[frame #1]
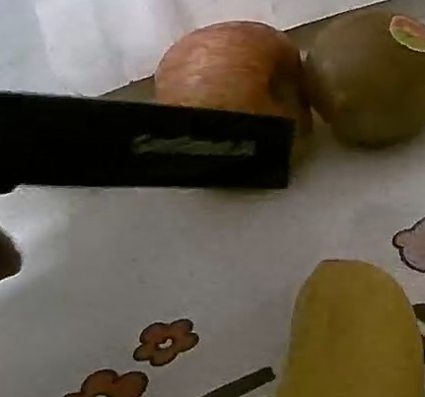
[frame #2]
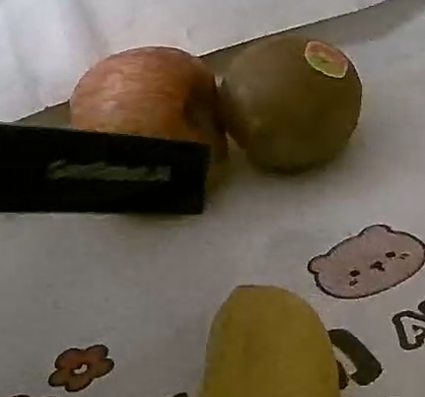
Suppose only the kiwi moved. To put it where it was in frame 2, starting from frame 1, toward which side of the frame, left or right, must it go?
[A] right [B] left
[B]
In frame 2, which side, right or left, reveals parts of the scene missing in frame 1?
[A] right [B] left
[A]
